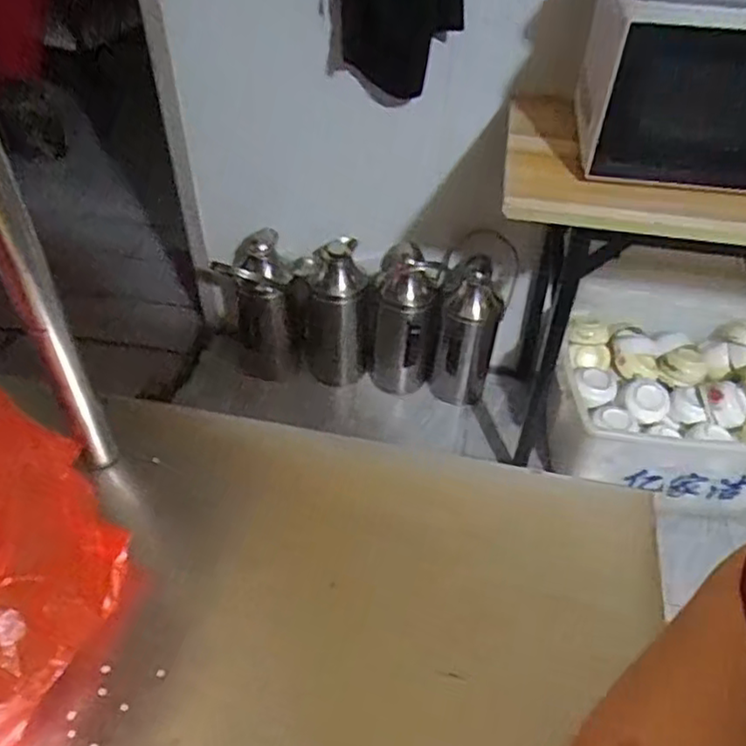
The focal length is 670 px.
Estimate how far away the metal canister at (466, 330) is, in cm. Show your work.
Edges: (485, 255), (447, 403)
Physical span ~ 38.3 cm
Span in pixels = sqrt((485 - 447)**2 + (403 - 255)**2) = 153 px
Distance = focal length * physical span / span in pixels = 670 * 38.3 / 153 = 167.7 cm
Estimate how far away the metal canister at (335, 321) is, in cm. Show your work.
Edges: (339, 238), (334, 386)
Physical span ~ 35.9 cm
Span in pixels = sqrt((339 - 334)**2 + (386 - 238)**2) = 148 px
Distance = focal length * physical span / span in pixels = 670 * 35.9 / 148 = 162.5 cm
